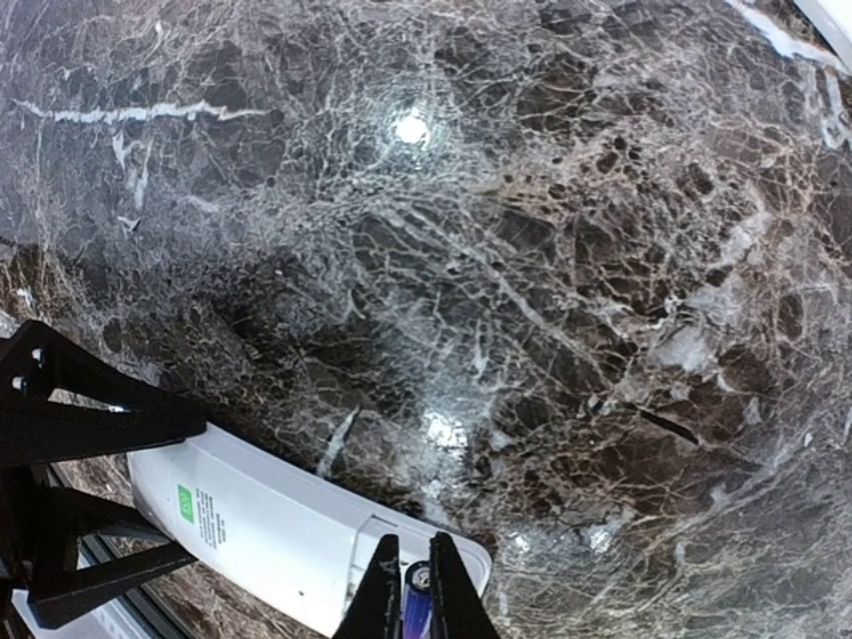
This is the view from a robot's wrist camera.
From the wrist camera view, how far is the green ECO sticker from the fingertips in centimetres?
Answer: 9.0cm.
